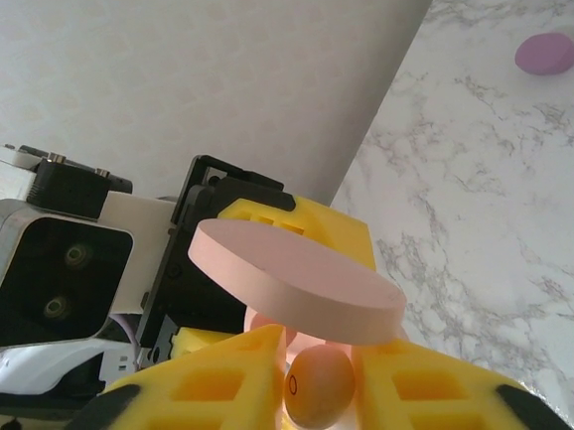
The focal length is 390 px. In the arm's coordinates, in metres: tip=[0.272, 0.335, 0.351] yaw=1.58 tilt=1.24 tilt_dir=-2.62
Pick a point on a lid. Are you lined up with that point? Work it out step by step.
Lid: pixel (298, 281)
Going straight down, the gripper lands at: (319, 343)
Gap right in the picture ≈ 0.017 m, after correcting for the viewing angle (in raw pixels, the point is left of the landing spot)
Gap up in the picture ≈ 0.008 m
Picture right, in the arm's axes = (cos(yaw), sin(yaw)) = (cos(1.58), sin(1.58)) = (-0.009, 1.000)
Picture up, in the arm's axes = (-sin(yaw), cos(yaw)) = (-1.000, -0.009)
Move = gap right × picture right + gap up × picture up = 0.017 × (-0.009, 1.000) + 0.008 × (-1.000, -0.009) = (-0.008, 0.017) m
Goal = tip + move = (0.272, 0.335) + (-0.008, 0.017) = (0.264, 0.352) m
Length of the move = √((-0.008)² + 0.017²) = 0.019 m
Lined up (within 0.02 m)? 0.019 < 0.02, so yes
